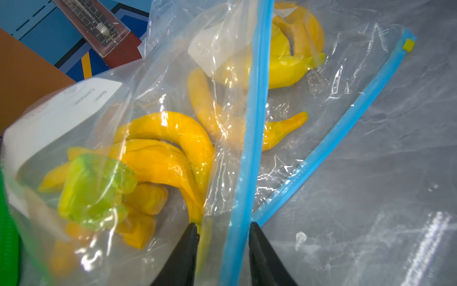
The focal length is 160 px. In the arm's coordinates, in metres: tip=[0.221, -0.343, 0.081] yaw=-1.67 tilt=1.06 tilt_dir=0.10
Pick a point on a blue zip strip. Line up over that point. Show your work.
Blue zip strip: pixel (267, 210)
Where the gripper would land: (248, 236)
Gap right in the image: about 0.021 m
Gap up in the image: about 0.020 m
Image right, in the arm's axes = (cos(yaw), sin(yaw)) = (cos(-1.67), sin(-1.67)) = (-0.099, -0.995)
Image up, in the arm's axes = (-sin(yaw), cos(yaw)) = (0.995, -0.099)
Move = gap right * image right + gap up * image up = 0.021 * (-0.099, -0.995) + 0.020 * (0.995, -0.099) = (0.018, -0.023) m
New position = tip + move = (0.221, -0.343) + (0.018, -0.023) = (0.239, -0.366) m
Distance to move = sqrt(0.018^2 + (-0.023)^2) = 0.029 m
Already lined up (within 0.02 m)? 0.029 >= 0.02, so no
